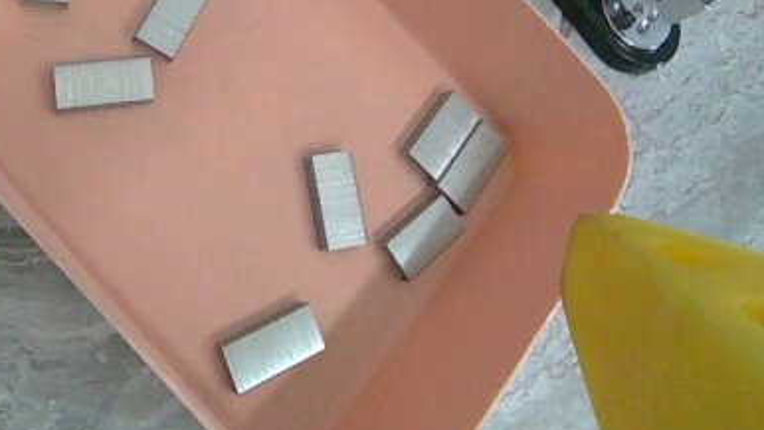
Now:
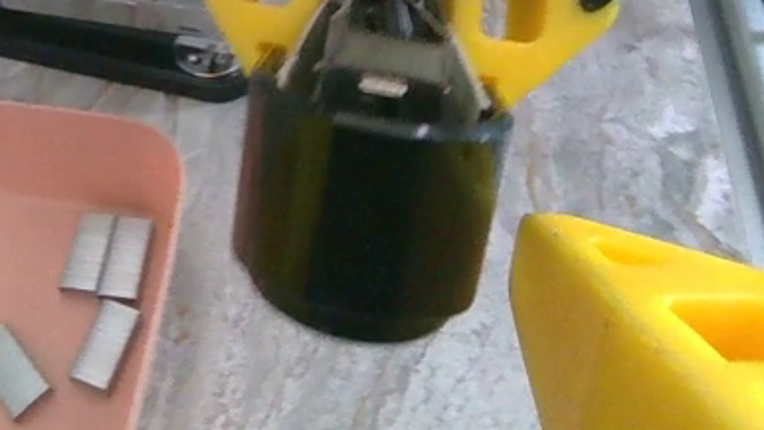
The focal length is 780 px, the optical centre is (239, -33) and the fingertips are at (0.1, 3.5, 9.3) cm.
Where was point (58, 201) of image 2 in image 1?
[430, 57]
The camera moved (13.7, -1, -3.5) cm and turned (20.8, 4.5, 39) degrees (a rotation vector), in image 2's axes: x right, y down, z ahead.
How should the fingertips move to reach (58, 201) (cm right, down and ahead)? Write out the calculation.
Match in image 1: (430, 57)
Lens distortion: small
Corrected for the turn = (430, 57) rotated by (-20.8, -4.5, -39) degrees = (494, 205)
Shift in x = 494 - 58 = 436 px
Pixels from centre = 494 - 239 = 255 px
Depth = (focal length · move right - pixels from centre · move ahead) / shift = (780 · 13.7 - 255 · (-3.5)) / 436 = (10686 - (-892.5)) / 436 = 11578.5 / 436 = 26.6 cm
Right of the camera = (x - centre x) · depth / focal length = (58 - 239) · 26.6 / 780 = -6.2 cm
Down from the camera = (y - centre y) · depth / focal length = (201 - (-33)) · 26.6 / 780 = 8.0 cm
From the fingertips = (right, down, depth) - fingertips = (-6.2, 8.0, 26.6) - (0.1, 3.5, 9.3) = (-6.3, 4.5, 17.3) cm
Between the fingers? no
